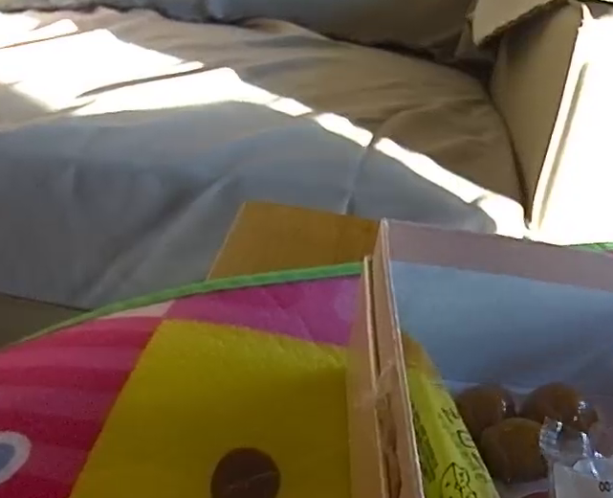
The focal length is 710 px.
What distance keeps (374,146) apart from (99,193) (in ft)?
0.941

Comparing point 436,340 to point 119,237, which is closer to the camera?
point 436,340

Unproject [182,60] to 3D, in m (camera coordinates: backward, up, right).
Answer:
(-0.920, 0.251, -0.167)

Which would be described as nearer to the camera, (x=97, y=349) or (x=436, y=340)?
(x=436, y=340)

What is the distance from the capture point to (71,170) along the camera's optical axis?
708 millimetres

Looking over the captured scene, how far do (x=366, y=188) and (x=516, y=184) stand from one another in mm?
164

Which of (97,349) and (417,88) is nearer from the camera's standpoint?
(97,349)

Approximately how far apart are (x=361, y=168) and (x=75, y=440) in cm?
52.2

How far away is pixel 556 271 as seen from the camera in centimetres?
24.6

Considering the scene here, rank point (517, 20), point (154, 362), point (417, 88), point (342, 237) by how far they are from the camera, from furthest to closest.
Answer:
1. point (417, 88)
2. point (517, 20)
3. point (342, 237)
4. point (154, 362)

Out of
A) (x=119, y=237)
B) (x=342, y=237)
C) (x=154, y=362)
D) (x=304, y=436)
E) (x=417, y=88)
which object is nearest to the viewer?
(x=304, y=436)

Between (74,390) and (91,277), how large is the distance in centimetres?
52.0

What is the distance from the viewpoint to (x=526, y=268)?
245 mm

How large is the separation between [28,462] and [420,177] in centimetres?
55.2

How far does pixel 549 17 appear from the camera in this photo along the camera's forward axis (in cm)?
71.9

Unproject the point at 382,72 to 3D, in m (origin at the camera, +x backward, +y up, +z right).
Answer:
(-0.992, 0.252, 0.101)

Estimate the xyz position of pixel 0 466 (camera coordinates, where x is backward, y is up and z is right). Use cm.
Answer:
(-21.2, -6.6, -10.2)

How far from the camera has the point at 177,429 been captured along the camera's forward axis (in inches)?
9.28

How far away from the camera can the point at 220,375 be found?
0.265 metres

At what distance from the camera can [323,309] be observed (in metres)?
0.320

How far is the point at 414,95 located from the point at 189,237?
378mm

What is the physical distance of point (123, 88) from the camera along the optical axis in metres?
0.816

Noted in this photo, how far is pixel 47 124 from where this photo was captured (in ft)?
2.403
